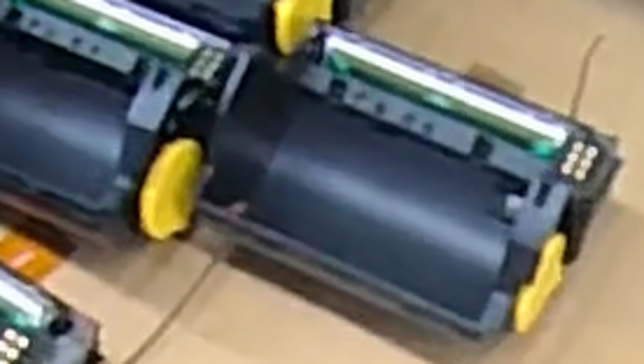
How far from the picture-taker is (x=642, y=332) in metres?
0.31

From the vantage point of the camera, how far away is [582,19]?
360mm

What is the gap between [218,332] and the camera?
29.9cm

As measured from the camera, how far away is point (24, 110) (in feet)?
1.04

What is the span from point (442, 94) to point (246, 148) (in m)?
0.04

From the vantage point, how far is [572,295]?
309 millimetres

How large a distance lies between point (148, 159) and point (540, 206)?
0.239ft

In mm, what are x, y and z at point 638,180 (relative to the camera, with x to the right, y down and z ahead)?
(68, 0, 327)

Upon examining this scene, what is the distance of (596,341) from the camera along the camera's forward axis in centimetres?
30.4

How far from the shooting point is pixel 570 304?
308mm

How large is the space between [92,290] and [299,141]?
2.09 inches

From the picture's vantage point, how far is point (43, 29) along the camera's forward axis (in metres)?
0.32

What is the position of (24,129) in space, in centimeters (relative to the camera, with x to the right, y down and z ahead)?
(-6.3, -1.1, 31.6)

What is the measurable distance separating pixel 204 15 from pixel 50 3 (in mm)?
38

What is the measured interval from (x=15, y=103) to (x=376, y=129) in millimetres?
77

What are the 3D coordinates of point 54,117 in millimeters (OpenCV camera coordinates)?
(-57, -14, 317)

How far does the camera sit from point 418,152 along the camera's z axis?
309mm
